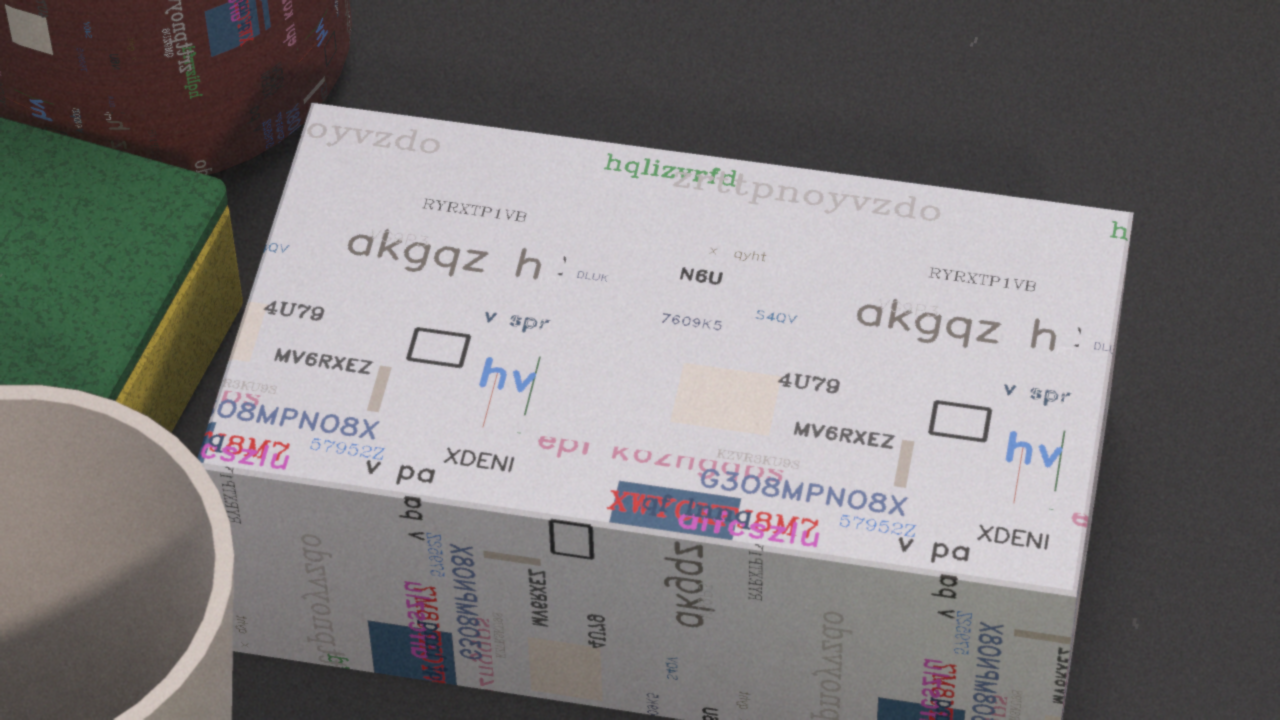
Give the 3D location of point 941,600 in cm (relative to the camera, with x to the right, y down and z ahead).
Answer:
(5.5, 4.4, 71.6)

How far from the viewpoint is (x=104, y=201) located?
0.80m

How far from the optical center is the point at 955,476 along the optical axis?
28.45 inches

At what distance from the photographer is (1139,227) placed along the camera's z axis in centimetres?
83.9

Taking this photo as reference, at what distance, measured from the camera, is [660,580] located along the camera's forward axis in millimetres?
728

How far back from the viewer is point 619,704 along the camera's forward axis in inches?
30.06

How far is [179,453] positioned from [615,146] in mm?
141

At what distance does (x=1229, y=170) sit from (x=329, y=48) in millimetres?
195

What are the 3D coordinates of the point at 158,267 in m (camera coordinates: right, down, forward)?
(-0.096, -0.018, 0.786)

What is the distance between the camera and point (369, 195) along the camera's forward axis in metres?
0.77

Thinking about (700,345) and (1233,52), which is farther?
(1233,52)

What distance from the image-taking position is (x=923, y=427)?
0.73 m

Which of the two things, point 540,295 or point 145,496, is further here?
point 540,295

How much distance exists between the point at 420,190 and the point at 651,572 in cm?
9.4

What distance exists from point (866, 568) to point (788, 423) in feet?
0.11

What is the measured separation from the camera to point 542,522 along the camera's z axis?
720 mm

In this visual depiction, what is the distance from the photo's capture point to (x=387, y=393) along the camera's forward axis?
29.00 inches

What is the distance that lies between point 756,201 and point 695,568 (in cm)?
8.1

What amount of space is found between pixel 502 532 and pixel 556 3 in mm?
192

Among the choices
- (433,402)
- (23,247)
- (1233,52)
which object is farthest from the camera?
(1233,52)

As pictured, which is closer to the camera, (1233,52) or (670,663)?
(670,663)

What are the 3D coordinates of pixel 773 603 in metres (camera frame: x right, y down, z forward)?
(0.025, 0.045, 0.727)

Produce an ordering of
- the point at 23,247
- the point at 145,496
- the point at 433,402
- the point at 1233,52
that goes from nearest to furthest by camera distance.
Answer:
1. the point at 145,496
2. the point at 433,402
3. the point at 23,247
4. the point at 1233,52
